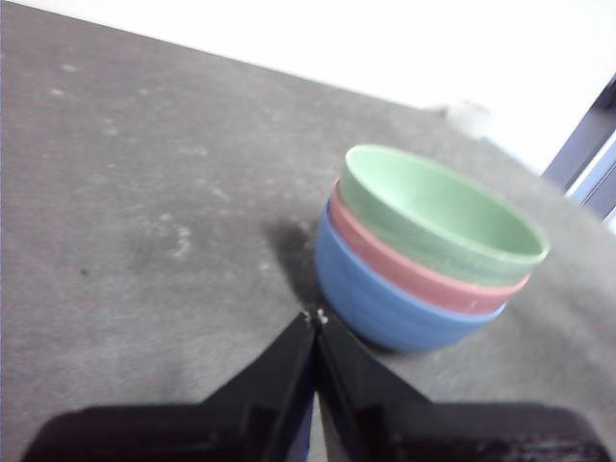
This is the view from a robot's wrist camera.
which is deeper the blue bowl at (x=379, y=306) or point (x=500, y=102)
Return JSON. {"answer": "point (x=500, y=102)"}
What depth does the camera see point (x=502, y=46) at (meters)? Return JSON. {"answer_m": 1.047}
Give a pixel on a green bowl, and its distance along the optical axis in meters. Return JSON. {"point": [439, 214], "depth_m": 0.378}
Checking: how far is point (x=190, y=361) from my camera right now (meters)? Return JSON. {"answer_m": 0.249}
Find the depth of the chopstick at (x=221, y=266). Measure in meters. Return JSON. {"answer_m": null}
